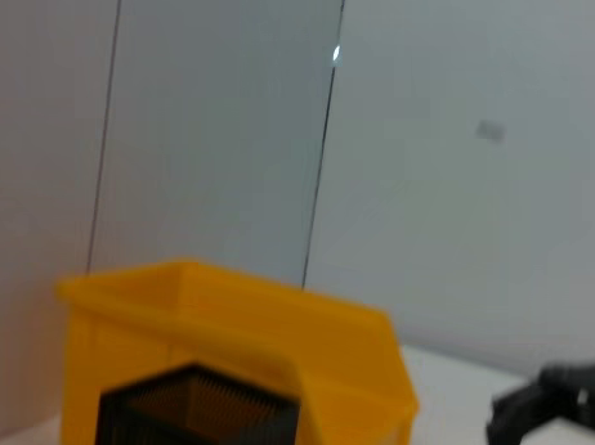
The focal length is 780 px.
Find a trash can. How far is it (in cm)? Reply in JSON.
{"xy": [231, 347], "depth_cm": 46.4}
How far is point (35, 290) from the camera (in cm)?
56.0
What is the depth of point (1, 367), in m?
0.54
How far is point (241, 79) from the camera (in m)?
0.77
